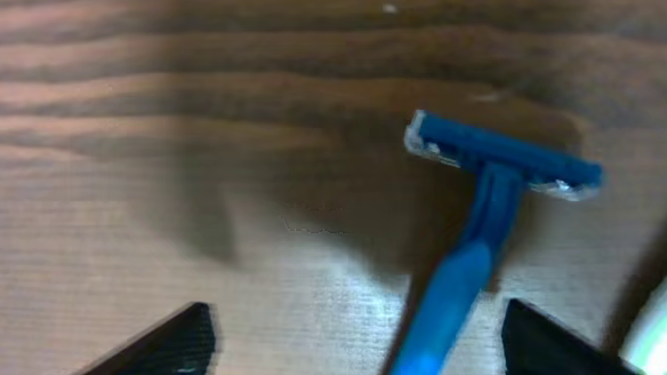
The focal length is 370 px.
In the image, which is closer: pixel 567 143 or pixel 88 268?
pixel 567 143

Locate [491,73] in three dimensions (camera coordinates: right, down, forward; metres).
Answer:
(0.037, -0.026, 0.084)

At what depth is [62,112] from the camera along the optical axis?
0.106 metres

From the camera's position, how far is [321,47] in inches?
3.49

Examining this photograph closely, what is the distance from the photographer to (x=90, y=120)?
106mm

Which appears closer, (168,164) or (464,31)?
(464,31)

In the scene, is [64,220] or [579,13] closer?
[579,13]

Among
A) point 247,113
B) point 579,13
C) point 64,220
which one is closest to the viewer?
point 579,13

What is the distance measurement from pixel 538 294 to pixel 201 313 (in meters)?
0.088

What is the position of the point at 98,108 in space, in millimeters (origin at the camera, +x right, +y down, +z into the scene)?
(-64, -22, 104)

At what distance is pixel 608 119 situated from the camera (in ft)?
0.270

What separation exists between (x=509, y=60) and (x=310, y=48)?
0.046 metres

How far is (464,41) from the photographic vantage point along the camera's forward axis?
83 mm

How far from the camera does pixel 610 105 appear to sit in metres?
0.081

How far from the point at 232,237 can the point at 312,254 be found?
0.024m

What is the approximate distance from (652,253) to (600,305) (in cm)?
1.9

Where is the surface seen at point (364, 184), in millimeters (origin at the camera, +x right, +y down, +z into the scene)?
(8, -1, 98)

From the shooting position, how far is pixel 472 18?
0.081m

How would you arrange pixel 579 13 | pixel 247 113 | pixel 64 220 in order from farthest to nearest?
pixel 64 220
pixel 247 113
pixel 579 13

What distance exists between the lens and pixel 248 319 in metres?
0.118

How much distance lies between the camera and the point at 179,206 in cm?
10.9

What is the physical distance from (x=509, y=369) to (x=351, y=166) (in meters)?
0.063

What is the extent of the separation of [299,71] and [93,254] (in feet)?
0.294
